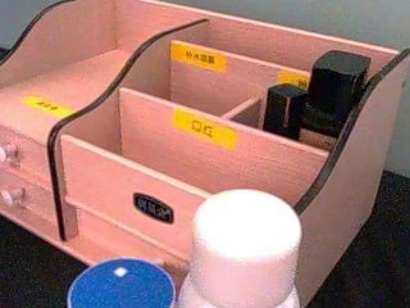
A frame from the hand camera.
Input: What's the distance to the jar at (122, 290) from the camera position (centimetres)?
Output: 25.3 cm
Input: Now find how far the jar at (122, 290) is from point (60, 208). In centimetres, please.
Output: 11.3 cm
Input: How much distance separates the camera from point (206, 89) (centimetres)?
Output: 38.8 cm
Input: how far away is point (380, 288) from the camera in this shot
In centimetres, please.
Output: 33.6 cm
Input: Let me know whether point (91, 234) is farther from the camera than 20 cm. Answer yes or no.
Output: yes
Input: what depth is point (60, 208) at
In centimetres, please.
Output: 34.5 cm
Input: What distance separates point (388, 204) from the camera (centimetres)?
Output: 42.3 cm
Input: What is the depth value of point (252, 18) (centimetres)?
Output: 51.0 cm
